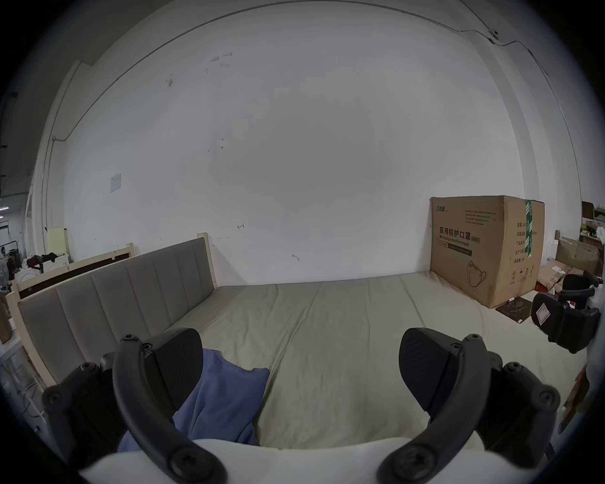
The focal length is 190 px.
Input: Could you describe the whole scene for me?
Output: A bed with a grey padded headboard and a pale greenish sheet stands against a plain white wall. A piece of blue fabric lies on the bed near the black gripper fingers, and a cardboard box sits towards the right. Cluttered parts of a larger room show at the far left and right edges.
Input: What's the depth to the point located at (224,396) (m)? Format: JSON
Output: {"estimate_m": 0.337}
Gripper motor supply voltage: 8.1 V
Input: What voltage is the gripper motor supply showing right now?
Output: The gripper motor supply is reading 8.1 V.
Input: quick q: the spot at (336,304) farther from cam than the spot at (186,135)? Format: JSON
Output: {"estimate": false}
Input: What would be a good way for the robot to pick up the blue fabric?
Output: Pinch a fold gently and lift slowly.
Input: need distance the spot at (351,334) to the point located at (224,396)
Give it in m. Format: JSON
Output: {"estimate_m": 0.457}
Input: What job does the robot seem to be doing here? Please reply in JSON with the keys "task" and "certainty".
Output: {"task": "handling or folding a blue cloth on a bed", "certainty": "moderate"}
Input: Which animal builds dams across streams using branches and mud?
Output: The beaver.
